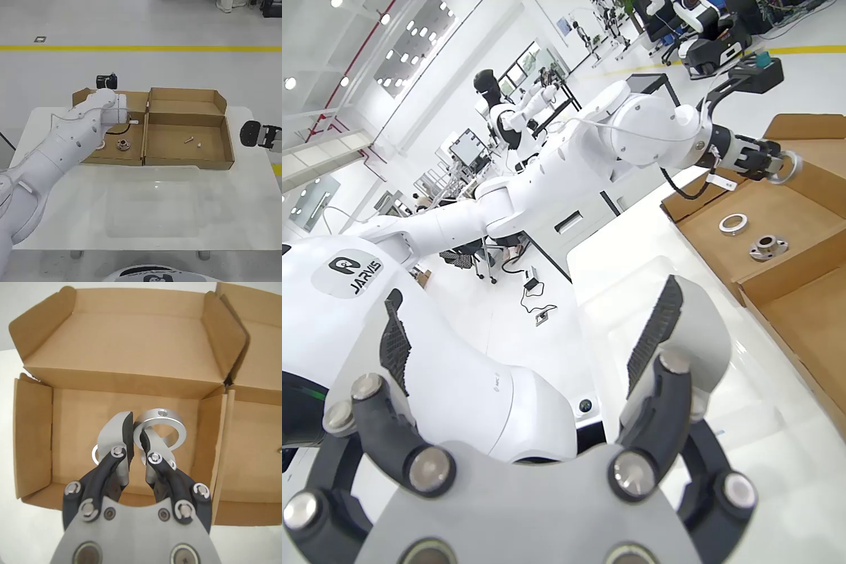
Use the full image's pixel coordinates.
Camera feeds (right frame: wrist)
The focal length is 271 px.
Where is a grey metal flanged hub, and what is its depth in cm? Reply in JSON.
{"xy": [766, 249], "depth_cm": 43.4}
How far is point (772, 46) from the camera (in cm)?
222.6
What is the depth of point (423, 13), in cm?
409.0
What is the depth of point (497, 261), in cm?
331.4
